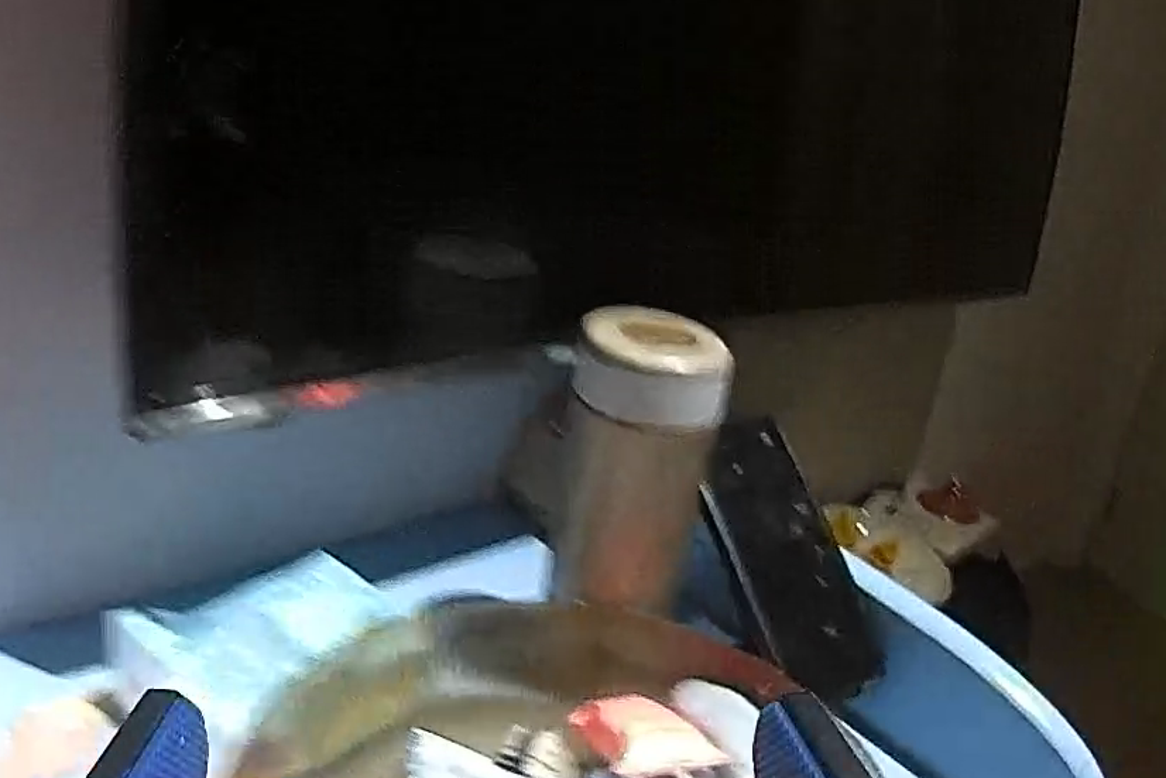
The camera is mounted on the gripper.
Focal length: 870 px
If the round golden woven basket @ (339, 672) were picked up and set down at the metal flask, it would have traveled across the image to the right.
The way the round golden woven basket @ (339, 672) must go, vertically in the frame, to land at the metal flask is up.
